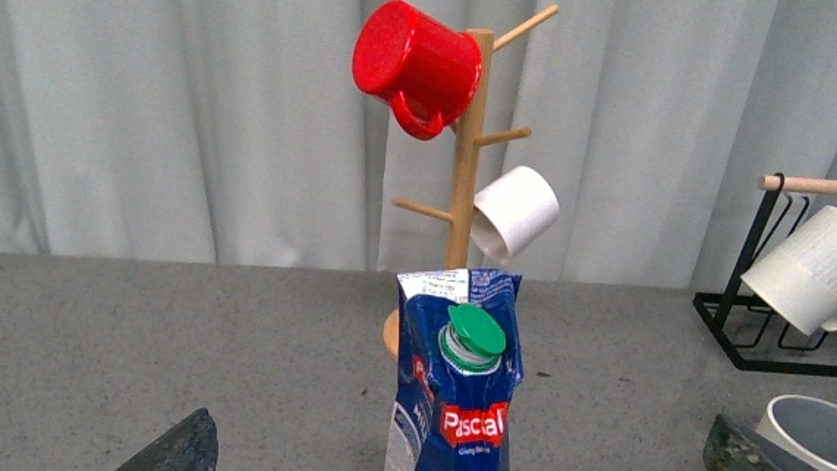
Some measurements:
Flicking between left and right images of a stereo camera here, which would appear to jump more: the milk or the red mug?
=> the milk
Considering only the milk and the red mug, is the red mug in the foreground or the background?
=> the background
